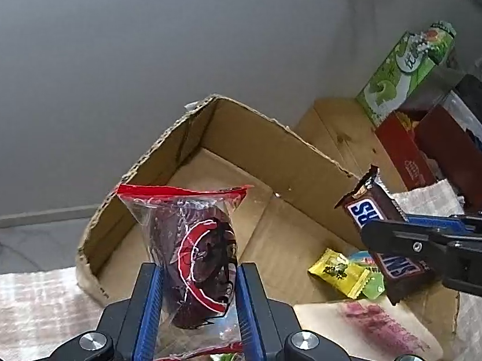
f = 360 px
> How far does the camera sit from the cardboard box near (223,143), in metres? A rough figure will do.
Roughly 0.29 metres.
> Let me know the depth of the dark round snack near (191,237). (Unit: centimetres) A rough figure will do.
Roughly 11 centimetres.
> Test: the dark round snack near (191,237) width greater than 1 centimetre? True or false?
true
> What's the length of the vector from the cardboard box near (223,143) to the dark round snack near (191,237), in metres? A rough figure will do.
About 0.18 metres apart.
